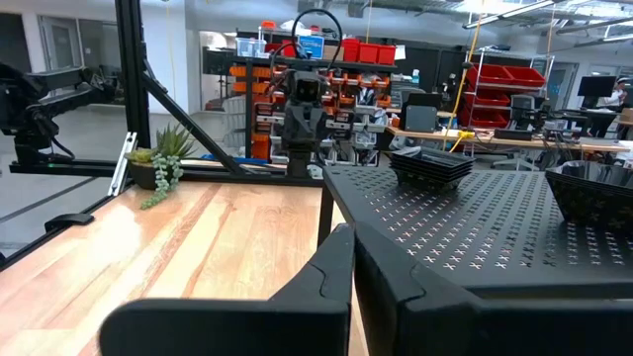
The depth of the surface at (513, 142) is 2.245 m.
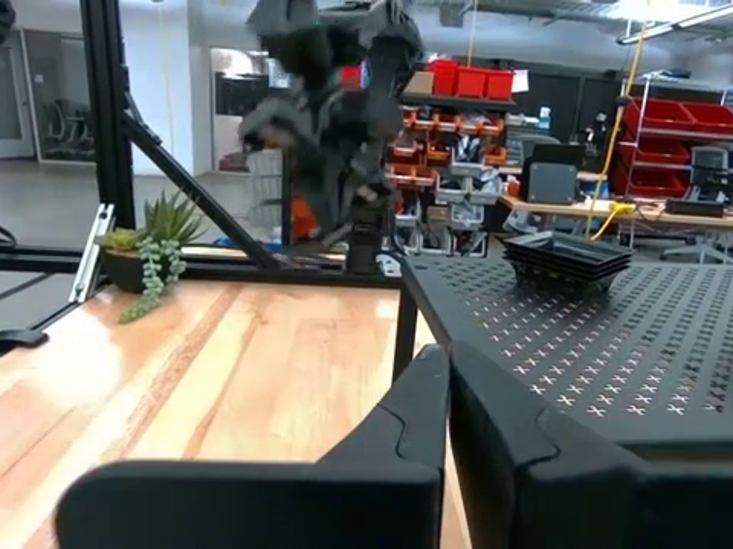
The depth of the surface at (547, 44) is 3.777 m.
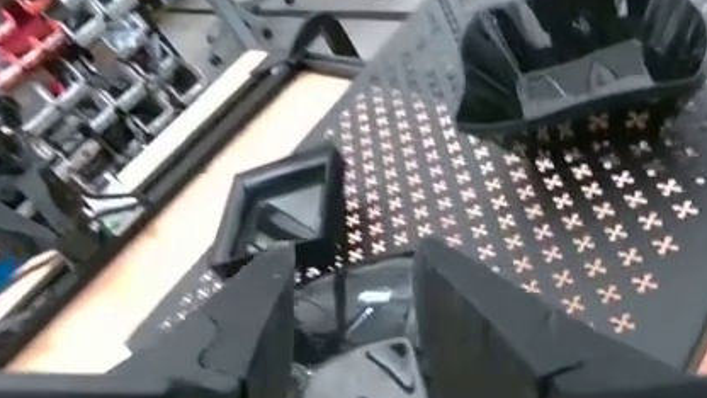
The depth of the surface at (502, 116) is 0.241 m.
